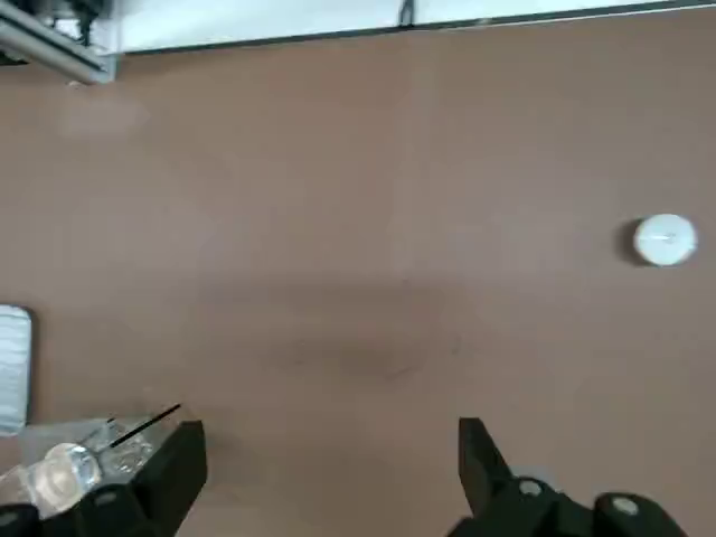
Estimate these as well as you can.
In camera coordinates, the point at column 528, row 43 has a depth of 490 millimeters.
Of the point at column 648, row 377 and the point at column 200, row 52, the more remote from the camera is the point at column 200, row 52.
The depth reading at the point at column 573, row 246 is 483 millimeters.
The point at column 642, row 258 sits 467 millimeters from the camera.
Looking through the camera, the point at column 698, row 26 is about 450 millimeters away.
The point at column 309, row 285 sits 559 millimeters from the camera.
